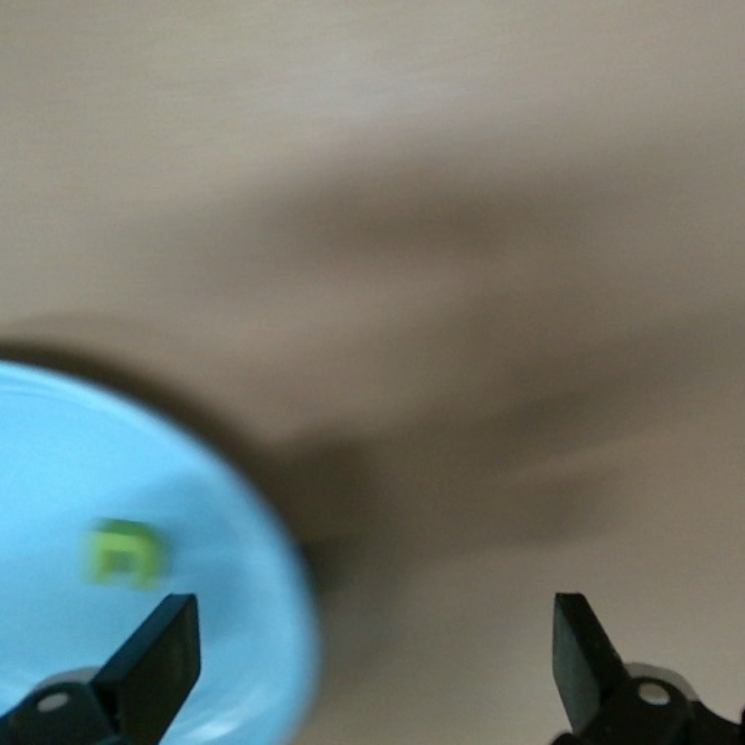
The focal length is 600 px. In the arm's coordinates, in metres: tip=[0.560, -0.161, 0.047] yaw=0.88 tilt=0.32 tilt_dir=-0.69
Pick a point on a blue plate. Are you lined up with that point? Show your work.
Blue plate: pixel (72, 508)
Spot straight below the gripper: (386, 496)
Gap right in the image ~ -0.109 m
Gap up in the image ~ 0.001 m
Image right, in the arm's axes = (cos(yaw), sin(yaw)) = (cos(0.88), sin(0.88)) = (0.637, 0.771)
Image up, in the arm's axes = (-sin(yaw), cos(yaw)) = (-0.771, 0.637)
Move = gap right * image right + gap up * image up = -0.109 * (0.637, 0.771) + 0.001 * (-0.771, 0.637) = (-0.070, -0.083) m
New position = tip + move = (0.560, -0.161) + (-0.070, -0.083) = (0.490, -0.244) m
Distance to move = sqrt((-0.070)**2 + (-0.083)**2) = 0.109 m
Lined up (within 0.02 m)? 0.109 >= 0.02, so no
